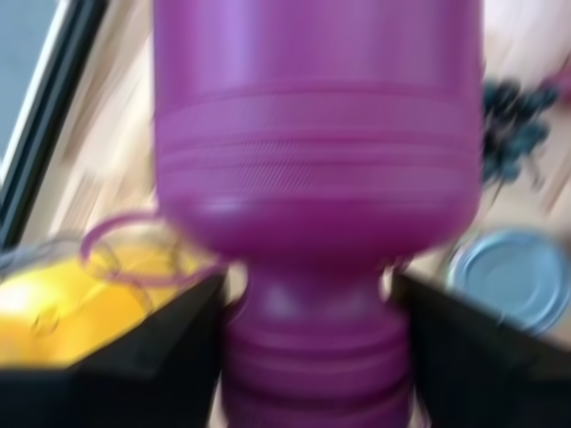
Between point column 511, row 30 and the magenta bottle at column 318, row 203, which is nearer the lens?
magenta bottle at column 318, row 203
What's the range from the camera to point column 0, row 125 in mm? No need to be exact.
1210
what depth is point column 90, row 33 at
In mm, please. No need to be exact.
322
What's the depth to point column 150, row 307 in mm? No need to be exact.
265
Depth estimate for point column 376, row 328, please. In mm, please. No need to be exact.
81
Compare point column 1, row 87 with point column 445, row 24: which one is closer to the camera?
point column 445, row 24
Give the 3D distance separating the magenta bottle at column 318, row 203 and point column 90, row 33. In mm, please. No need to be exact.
340
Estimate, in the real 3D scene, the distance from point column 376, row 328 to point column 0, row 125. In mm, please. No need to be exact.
1497
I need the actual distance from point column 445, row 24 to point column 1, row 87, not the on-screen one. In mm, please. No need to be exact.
1505
